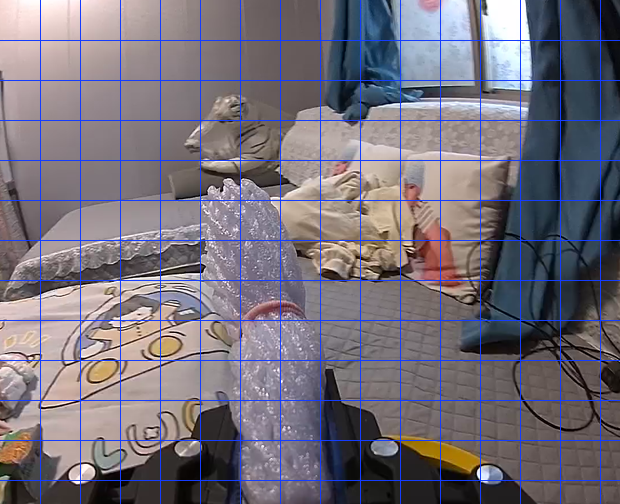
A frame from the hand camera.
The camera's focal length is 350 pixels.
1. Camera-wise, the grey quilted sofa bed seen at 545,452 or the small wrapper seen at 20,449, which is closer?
The closer one is the small wrapper.
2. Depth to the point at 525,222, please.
About 0.714 m from the camera.
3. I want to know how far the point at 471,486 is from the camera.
0.060 m from the camera.
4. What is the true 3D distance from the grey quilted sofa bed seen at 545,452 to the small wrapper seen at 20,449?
Around 0.634 m.
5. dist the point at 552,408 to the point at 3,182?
2.458 m or so.
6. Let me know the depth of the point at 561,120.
0.666 m.
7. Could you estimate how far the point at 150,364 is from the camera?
Close to 0.383 m.
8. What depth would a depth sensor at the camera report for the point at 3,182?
The camera is 1.420 m from the point at 3,182.
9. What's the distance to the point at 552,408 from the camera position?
Roughly 0.437 m.
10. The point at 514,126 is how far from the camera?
Estimated at 0.855 m.
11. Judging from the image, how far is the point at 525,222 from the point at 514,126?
Close to 0.342 m.
